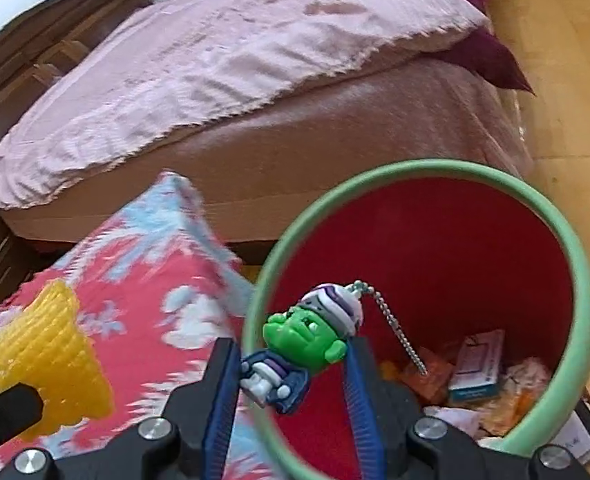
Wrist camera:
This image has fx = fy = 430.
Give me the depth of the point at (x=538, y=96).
~1092 millimeters
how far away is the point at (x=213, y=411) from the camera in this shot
~89 millimeters
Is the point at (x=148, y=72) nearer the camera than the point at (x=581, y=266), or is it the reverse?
the point at (x=581, y=266)
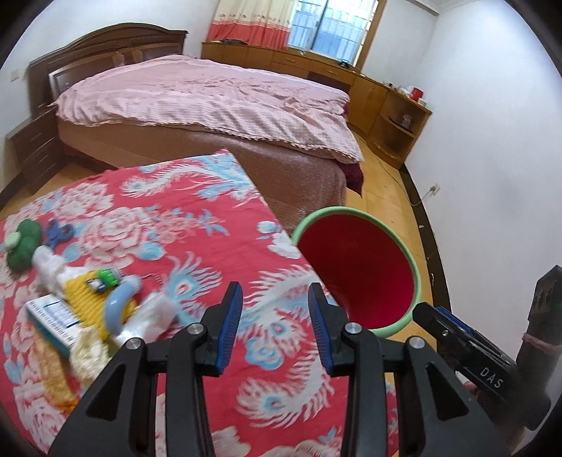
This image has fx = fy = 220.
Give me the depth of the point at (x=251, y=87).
~1103 millimeters
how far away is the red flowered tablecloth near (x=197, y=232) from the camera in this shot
~265 millimeters
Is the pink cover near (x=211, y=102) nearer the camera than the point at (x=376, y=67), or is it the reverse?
the pink cover near (x=211, y=102)
